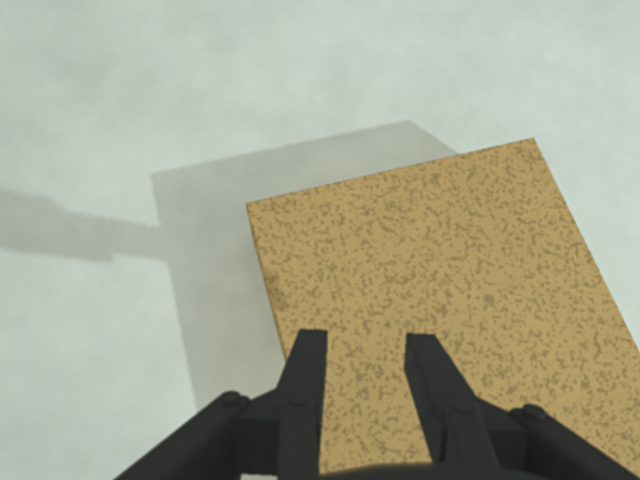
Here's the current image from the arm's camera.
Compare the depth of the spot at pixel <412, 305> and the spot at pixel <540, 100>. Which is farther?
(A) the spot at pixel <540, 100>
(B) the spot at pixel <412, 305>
(A) the spot at pixel <540, 100>
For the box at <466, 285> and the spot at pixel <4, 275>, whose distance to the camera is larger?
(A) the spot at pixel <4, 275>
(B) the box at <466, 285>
(A) the spot at pixel <4, 275>
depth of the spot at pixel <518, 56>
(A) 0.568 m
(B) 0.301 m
(B) 0.301 m
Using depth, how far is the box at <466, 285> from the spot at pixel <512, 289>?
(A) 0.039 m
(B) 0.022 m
(B) 0.022 m
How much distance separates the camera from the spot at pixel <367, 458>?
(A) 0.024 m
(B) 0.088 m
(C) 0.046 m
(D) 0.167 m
(D) 0.167 m
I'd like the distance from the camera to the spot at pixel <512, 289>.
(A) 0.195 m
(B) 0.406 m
(A) 0.195 m
